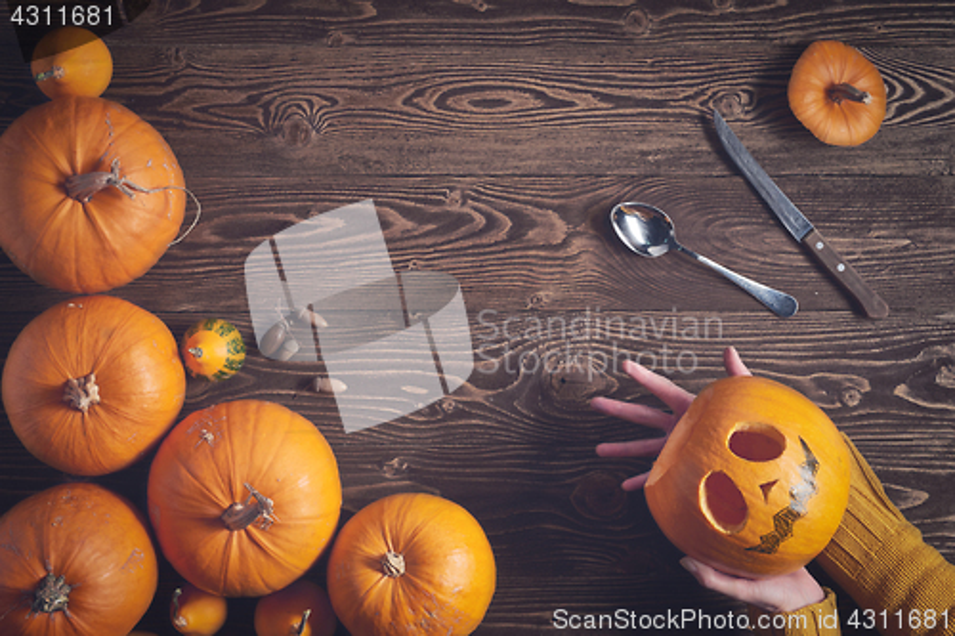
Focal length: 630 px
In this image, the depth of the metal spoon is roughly 53.9 cm.
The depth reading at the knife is 54.2 cm.
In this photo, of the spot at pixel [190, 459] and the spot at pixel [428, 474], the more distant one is the spot at pixel [428, 474].
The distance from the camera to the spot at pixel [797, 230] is 54.3 cm.
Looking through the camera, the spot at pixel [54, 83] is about 48.8 cm away.
